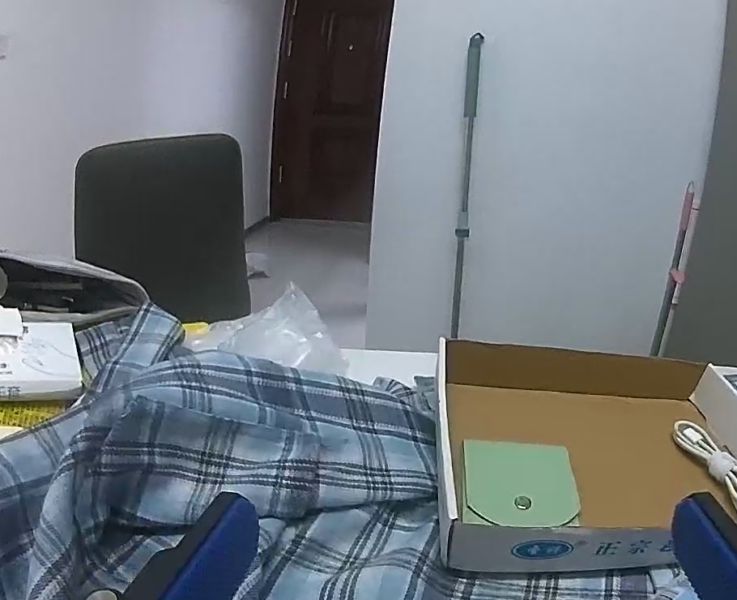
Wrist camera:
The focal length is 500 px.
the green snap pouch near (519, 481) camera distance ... 0.275 meters
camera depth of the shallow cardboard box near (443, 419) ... 0.276 meters
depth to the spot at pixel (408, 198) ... 1.367 meters
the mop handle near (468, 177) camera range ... 1.305 meters
